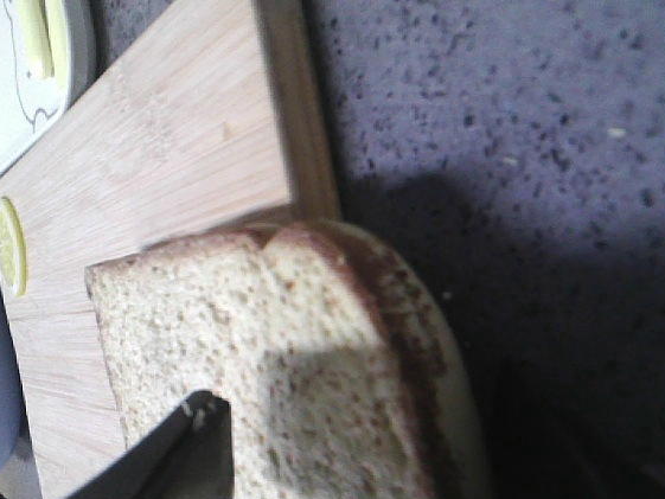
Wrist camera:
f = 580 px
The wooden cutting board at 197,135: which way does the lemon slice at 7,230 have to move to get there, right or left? right
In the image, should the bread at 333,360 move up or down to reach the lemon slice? up
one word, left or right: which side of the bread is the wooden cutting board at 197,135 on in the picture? left
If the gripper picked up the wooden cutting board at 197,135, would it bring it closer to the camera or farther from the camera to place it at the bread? closer
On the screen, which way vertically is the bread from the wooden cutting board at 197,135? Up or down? down
